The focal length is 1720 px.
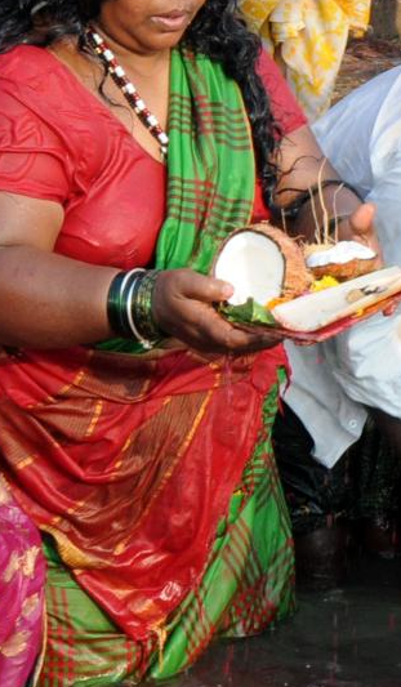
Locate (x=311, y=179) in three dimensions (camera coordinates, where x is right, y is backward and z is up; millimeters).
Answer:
(231, -3567, 341)

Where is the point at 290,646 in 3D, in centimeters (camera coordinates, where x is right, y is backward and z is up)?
(19, -359, -63)

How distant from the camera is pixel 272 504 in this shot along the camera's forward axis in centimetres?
368

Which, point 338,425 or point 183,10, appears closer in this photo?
point 183,10

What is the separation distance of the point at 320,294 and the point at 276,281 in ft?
0.28

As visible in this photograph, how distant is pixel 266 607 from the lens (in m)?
3.65

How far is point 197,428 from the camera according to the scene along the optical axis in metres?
3.36

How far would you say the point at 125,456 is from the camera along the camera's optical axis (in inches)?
130

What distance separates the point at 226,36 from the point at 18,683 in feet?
4.37

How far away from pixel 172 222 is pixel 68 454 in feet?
1.58

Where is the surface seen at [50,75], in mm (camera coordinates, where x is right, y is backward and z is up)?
(-276, -3167, 495)

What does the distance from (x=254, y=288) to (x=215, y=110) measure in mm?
529

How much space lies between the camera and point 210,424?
133 inches

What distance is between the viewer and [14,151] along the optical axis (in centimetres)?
306

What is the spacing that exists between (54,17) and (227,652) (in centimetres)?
133

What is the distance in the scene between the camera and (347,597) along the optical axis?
3.85 m

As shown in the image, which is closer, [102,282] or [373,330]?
[102,282]

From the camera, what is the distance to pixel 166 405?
332cm

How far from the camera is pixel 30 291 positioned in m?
2.95

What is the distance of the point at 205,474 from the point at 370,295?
0.60 m
